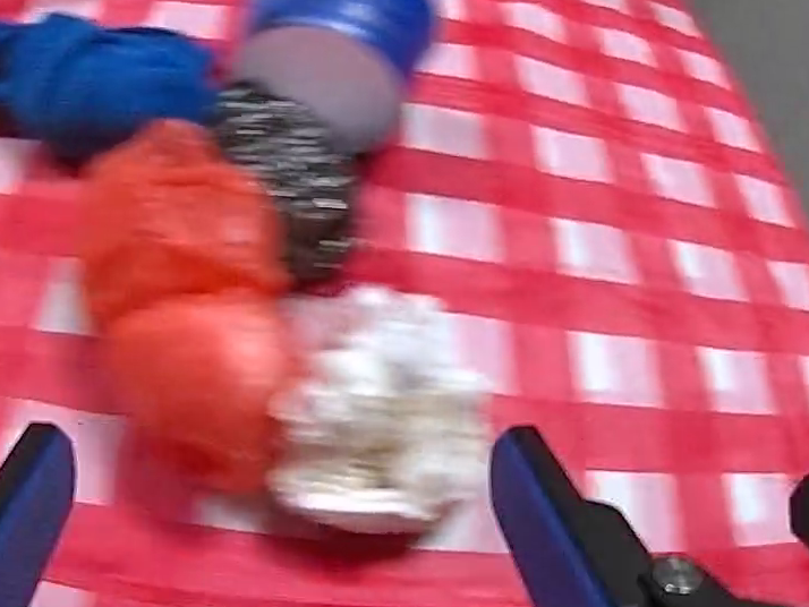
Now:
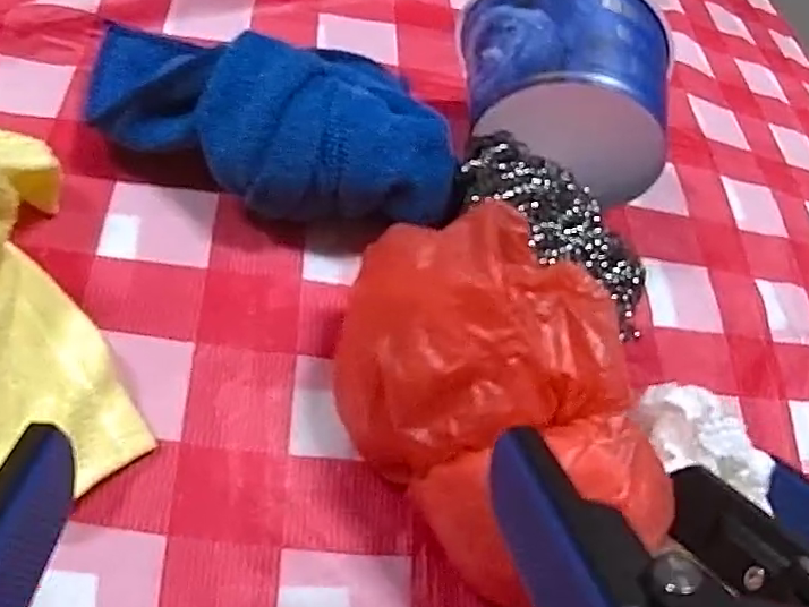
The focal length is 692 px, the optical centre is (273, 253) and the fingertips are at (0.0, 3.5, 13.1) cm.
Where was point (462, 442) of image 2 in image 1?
[116, 307]
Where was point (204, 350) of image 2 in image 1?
out of view
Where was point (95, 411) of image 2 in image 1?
out of view
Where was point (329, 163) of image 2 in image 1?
[88, 106]
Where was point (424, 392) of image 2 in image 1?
[96, 268]
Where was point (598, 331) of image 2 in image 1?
[238, 219]
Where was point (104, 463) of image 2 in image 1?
out of view
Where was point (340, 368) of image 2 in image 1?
[84, 264]
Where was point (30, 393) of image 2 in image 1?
out of view
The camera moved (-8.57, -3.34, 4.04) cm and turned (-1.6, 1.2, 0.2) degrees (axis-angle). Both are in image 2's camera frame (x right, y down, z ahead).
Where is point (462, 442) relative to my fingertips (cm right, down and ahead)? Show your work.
Match in image 1: (116, 307)
Lens distortion: small
Corrected for the turn = (116, 307) rotated by (1.6, -1.2, -0.2) degrees = (101, 288)
Shift in x = 101 - 462 = -361 px
Pixels from centre = 101 - 273 = -172 px
Depth = (focal length × move right - pixels from centre × move ahead) / shift = (692 × (-8.57) - (-172) × 4.04) / (-361) = (-5930.44 - (-694.88)) / (-361) = -5235.56 / (-361) = 14.5 cm
Right of the camera ≈ 4.2 cm
Down from the camera ≈ 4.2 cm
Offset = (right, down, depth) - fingertips = (4.2, 4.2, 14.5) - (0.0, 3.5, 13.1) = (4.2, 0.7, 1.4) cm
Would closing now pinch that exact spot? maybe
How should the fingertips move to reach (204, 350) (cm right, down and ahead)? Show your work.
Match in image 1: out of view, so can't triangulate
Depth ≈ 19.2 cm
Right of the camera = (x - centre x) × depth / focal length = (204 - 273) × 19.2 / 692 = -1.9 cm
Down from the camera = (y - centre y) × depth / focal length = (350 - 253) × 19.2 / 692 = 2.7 cm
Offset = (right, down, depth) - fingertips = (-1.9, 2.7, 19.2) - (0.0, 3.5, 13.1) = (-1.9, -0.8, 6.1) cm
Would closing now pinch that exact spot? no
